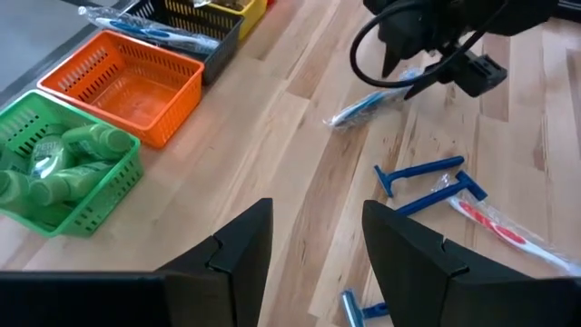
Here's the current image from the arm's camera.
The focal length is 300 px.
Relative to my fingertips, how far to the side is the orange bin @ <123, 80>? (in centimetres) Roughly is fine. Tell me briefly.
Looks like 24cm to the left.
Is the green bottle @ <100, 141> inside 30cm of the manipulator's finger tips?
yes
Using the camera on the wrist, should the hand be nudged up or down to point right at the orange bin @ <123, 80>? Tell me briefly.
Nudge it up.
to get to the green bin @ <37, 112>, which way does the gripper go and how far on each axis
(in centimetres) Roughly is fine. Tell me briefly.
30cm to the left, 0cm up and 23cm forward.
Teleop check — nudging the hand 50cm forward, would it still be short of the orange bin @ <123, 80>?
no
